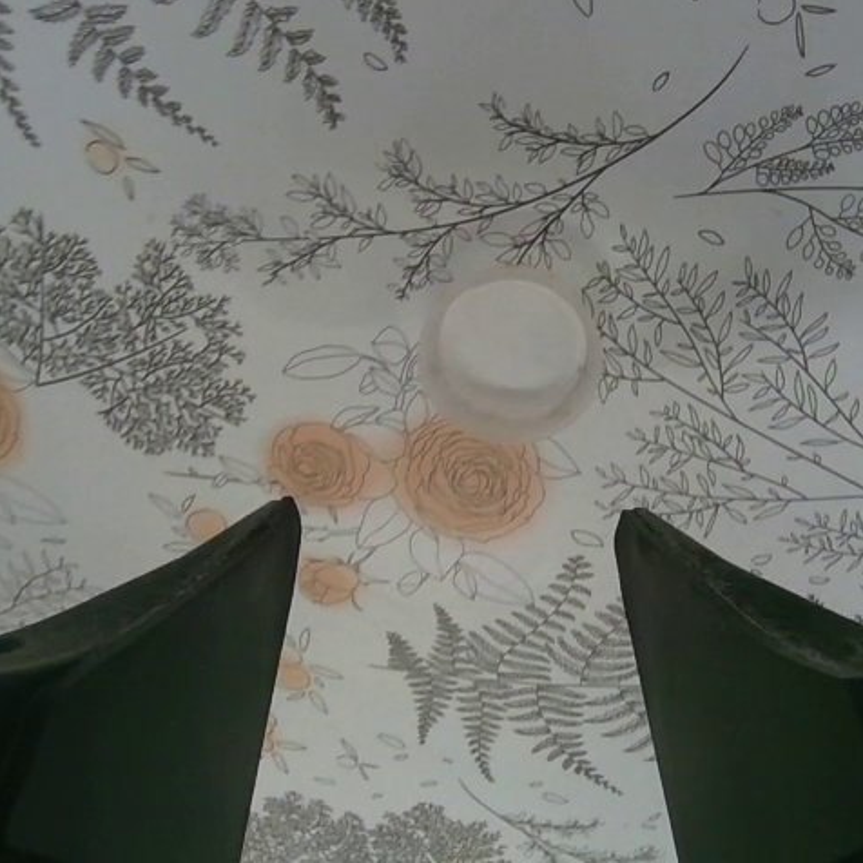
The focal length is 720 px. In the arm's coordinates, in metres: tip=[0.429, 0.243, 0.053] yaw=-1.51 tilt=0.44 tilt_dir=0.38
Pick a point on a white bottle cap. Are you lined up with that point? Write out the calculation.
White bottle cap: at (510, 349)
Spot straight below the gripper: (480, 435)
Error right in the image: about 0.007 m
Error up in the image: about 0.024 m
Image right, in the arm's axes = (cos(yaw), sin(yaw)) = (cos(-1.51), sin(-1.51)) = (0.061, -0.998)
Image up, in the arm's axes = (-sin(yaw), cos(yaw)) = (0.998, 0.061)
Move = error right * image right + error up * image up = 0.007 * (0.061, -0.998) + 0.024 * (0.998, 0.061) = (0.024, -0.006) m
New position = tip + move = (0.429, 0.243) + (0.024, -0.006) = (0.453, 0.237) m
Distance to move = sqrt(0.024^2 + (-0.006)^2) = 0.025 m
Lined up (within 0.02 m)? 0.025 >= 0.02, so no
